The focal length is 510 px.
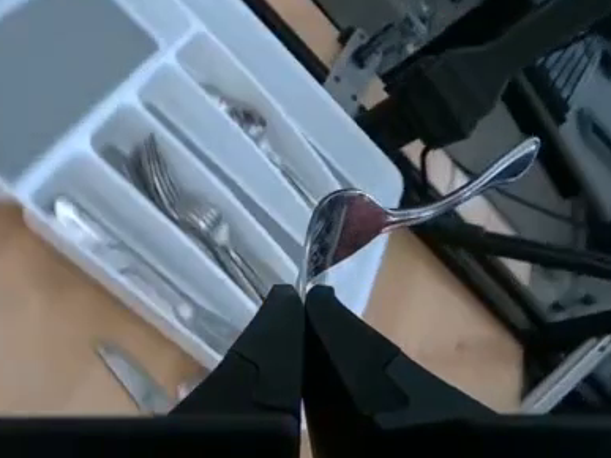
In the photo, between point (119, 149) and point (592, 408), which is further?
point (592, 408)

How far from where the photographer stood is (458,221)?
0.623m

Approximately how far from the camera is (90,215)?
0.339m

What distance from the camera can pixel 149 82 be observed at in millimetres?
388

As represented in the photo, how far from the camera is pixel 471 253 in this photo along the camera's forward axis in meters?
0.668

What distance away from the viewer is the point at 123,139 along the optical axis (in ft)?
1.213

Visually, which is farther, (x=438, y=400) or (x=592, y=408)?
(x=592, y=408)

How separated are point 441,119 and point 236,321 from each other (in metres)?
0.285

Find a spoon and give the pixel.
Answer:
(414, 212)

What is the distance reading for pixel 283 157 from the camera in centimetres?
49.7

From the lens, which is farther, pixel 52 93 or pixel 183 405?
pixel 52 93

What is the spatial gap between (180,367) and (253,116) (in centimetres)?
23.5

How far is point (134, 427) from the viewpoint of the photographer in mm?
34

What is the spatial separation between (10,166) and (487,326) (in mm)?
572

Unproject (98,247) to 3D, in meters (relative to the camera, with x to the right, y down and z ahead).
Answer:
(-0.139, 0.012, 0.333)

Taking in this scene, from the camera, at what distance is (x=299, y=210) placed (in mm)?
476

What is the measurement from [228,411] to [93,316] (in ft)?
1.018

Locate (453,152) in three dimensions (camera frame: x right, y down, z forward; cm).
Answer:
(21.3, -11.1, 76.3)
